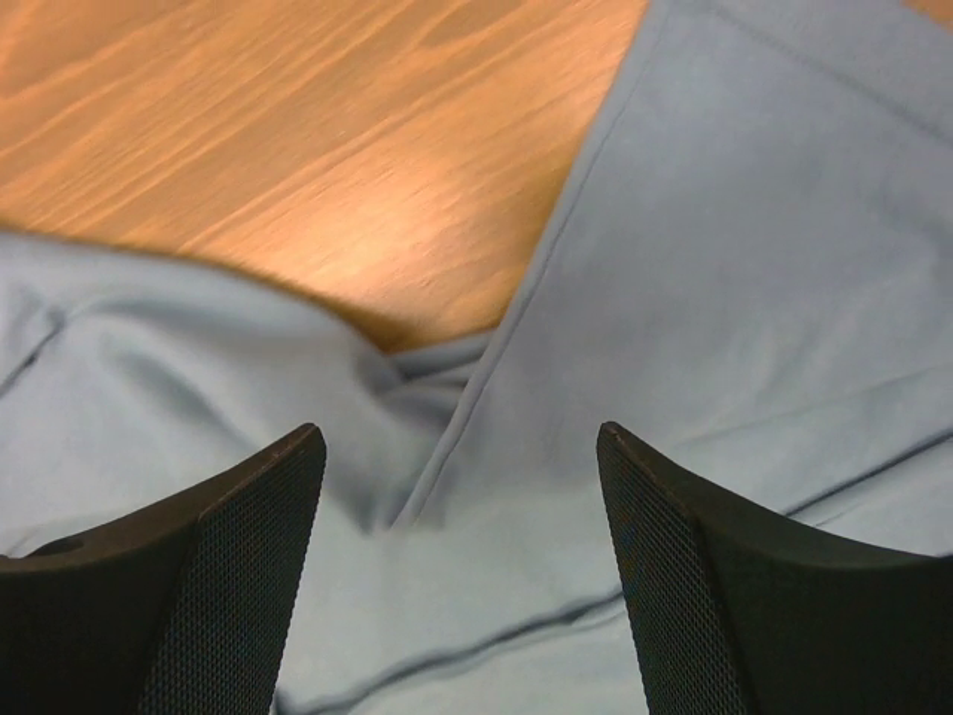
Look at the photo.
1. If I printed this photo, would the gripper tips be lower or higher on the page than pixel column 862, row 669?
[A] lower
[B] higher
[B]
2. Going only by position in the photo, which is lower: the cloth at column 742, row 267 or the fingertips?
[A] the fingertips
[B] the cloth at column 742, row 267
[A]
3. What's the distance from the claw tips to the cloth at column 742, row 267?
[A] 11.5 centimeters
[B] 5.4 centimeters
[A]
